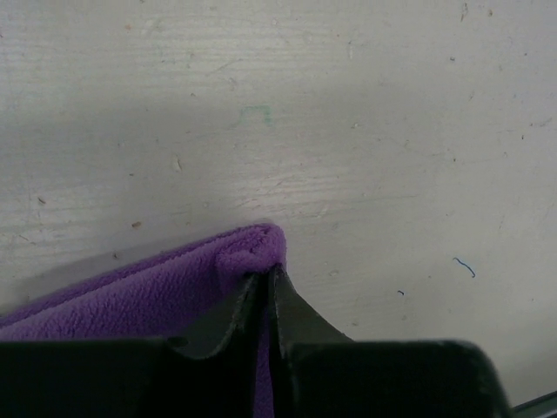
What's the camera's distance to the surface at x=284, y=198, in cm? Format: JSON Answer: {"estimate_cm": 14.3}
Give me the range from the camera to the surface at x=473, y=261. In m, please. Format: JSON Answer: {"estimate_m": 0.188}
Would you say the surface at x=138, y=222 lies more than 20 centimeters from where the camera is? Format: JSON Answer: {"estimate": false}
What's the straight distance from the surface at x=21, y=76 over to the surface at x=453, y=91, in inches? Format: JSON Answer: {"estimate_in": 6.5}
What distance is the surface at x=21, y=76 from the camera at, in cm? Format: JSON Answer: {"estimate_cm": 10.5}
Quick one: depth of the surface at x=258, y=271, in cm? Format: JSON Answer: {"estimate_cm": 13.1}
